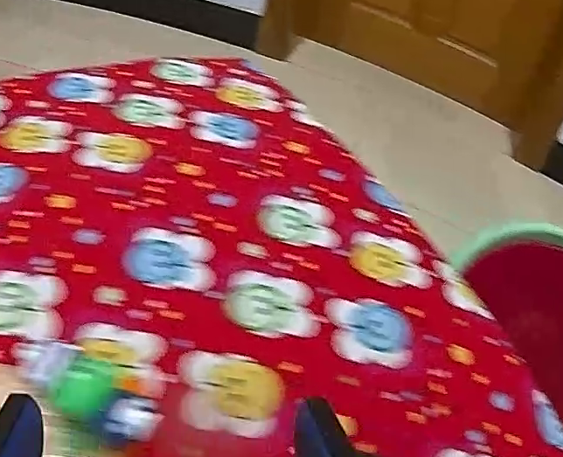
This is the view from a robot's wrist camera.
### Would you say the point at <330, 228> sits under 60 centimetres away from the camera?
Yes

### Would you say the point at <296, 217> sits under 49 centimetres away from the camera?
Yes

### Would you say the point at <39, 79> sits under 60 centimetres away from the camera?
Yes

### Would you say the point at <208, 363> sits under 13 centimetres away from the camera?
No

